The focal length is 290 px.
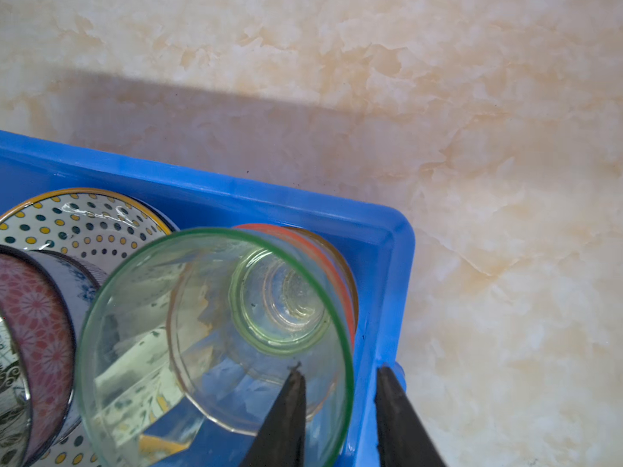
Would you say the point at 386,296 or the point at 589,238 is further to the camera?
the point at 589,238

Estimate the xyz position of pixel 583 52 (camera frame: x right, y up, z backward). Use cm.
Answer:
(23.7, 14.7, -22.2)

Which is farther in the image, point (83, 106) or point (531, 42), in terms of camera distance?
point (83, 106)

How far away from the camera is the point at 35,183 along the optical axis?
0.985ft

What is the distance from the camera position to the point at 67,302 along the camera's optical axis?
17.0 centimetres

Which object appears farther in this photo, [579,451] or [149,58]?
[149,58]

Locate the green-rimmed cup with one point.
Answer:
[129, 353]

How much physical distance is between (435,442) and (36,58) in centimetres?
53.5

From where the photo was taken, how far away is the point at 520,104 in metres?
0.23

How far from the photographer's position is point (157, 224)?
0.23 metres

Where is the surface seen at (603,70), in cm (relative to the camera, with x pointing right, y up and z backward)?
(25.1, 13.1, -21.8)

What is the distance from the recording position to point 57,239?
0.871ft

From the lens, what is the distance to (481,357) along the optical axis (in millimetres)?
226

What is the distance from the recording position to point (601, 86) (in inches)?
8.58

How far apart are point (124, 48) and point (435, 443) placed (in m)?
0.46

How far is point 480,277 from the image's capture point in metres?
0.23

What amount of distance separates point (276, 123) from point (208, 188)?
127 mm

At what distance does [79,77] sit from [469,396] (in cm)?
47.6
